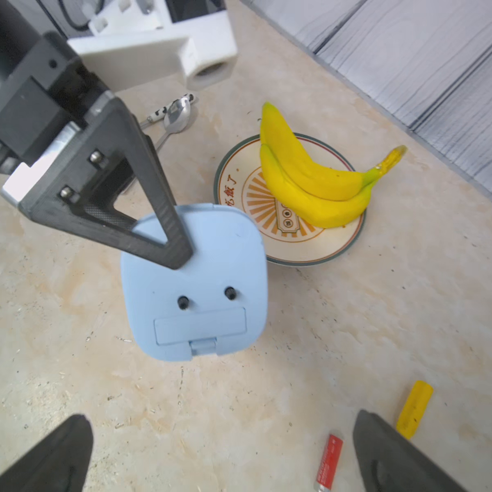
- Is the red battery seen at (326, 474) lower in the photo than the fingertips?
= yes
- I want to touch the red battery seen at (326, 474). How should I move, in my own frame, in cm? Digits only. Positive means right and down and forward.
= [+9.2, +18.8, +8.3]
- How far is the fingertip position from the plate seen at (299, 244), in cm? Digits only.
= 27.2
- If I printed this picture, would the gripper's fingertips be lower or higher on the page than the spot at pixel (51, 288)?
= lower
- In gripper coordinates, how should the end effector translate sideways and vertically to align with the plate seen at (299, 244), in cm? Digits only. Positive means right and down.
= [+9.0, +4.8]
